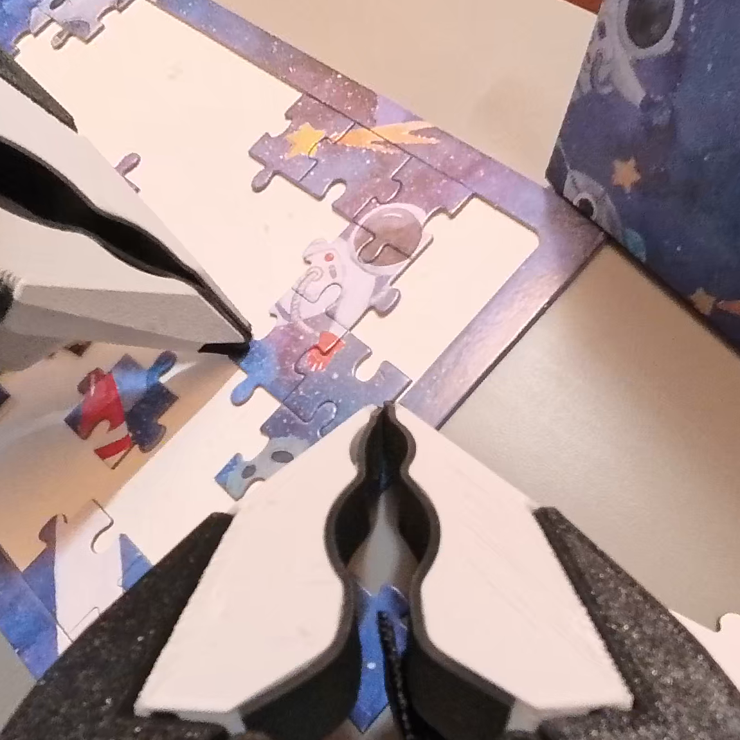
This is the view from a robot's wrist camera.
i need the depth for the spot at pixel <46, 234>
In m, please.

It's 0.129m away.

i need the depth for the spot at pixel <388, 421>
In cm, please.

It's roughly 12.7cm from the lens.

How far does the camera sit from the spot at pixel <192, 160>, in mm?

218mm or so.

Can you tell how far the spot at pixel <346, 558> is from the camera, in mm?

99mm.

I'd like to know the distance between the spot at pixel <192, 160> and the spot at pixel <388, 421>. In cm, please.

Estimated: 14.6cm.

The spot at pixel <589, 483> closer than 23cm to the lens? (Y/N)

Y

